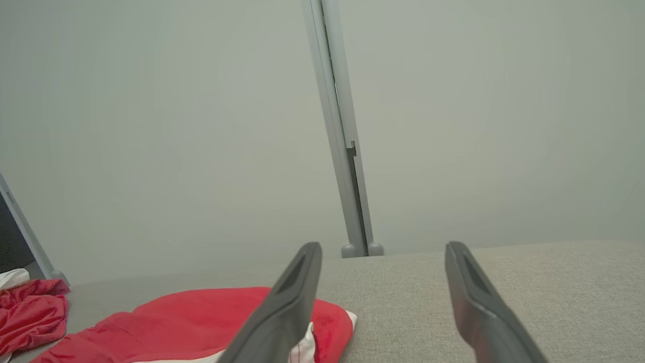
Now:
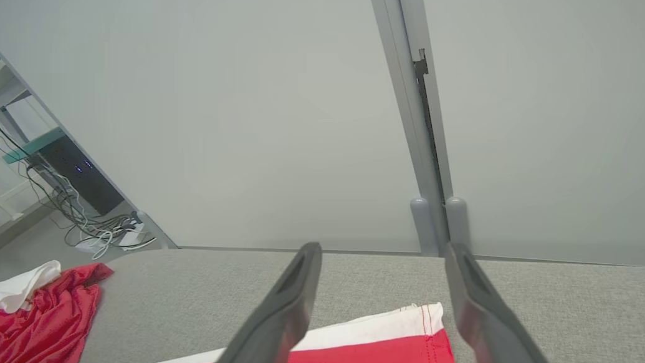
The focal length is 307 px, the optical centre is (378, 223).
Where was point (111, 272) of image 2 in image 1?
[68, 291]
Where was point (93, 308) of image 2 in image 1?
[66, 305]
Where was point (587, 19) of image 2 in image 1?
[443, 133]
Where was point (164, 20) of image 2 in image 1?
[159, 102]
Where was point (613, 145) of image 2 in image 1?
[467, 204]
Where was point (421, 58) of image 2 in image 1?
[352, 147]
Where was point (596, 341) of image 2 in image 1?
hidden
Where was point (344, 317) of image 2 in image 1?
hidden
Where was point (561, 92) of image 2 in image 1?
[434, 172]
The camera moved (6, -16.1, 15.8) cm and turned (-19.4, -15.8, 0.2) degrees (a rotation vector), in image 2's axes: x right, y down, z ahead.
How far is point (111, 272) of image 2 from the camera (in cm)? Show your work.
In image 1: (68, 291)
Lens distortion: too large to triangulate
Depth: about 48.5 cm
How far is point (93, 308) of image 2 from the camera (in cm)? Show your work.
In image 1: (66, 305)
Lens distortion: too large to triangulate
Depth: about 39.9 cm
